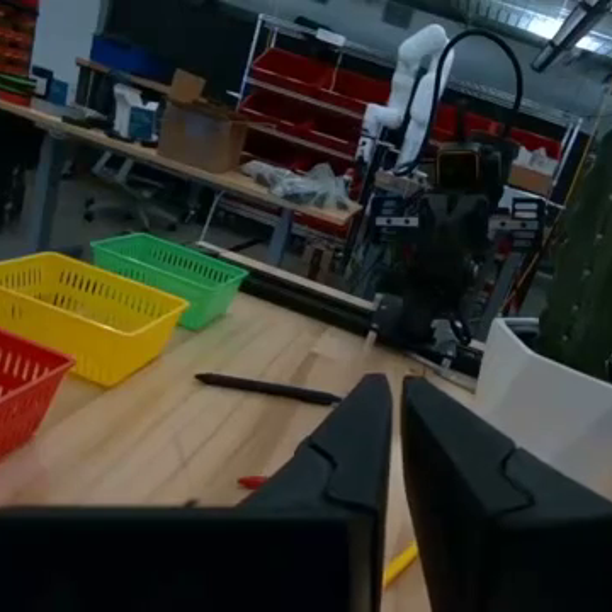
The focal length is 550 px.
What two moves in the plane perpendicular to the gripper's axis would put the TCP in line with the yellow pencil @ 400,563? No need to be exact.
right: 2cm / down: 23cm

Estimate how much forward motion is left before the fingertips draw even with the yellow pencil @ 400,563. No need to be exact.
19cm

